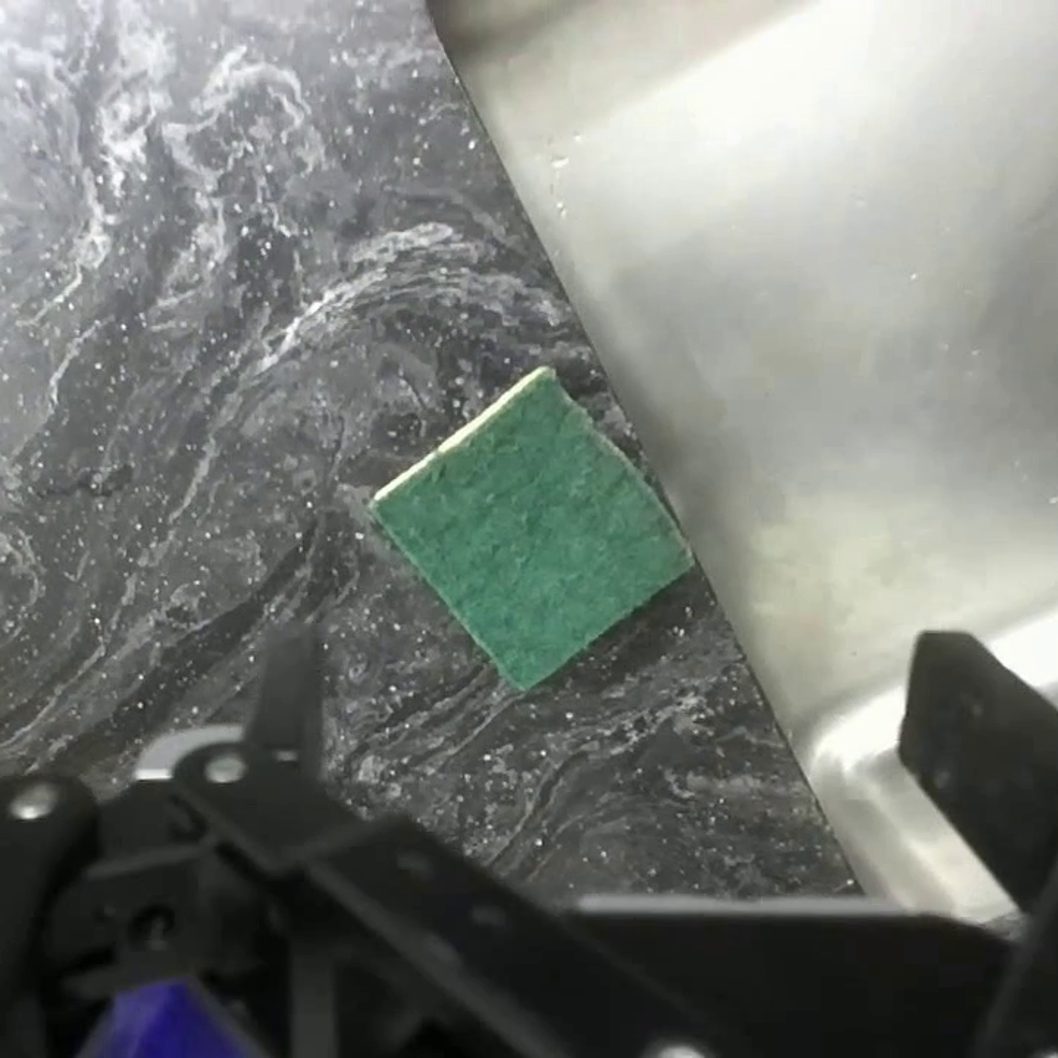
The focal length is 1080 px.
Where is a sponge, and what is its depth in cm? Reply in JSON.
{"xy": [522, 516], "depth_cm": 33.9}
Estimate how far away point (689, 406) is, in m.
0.483
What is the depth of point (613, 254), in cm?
46.5
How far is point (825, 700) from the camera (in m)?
0.506
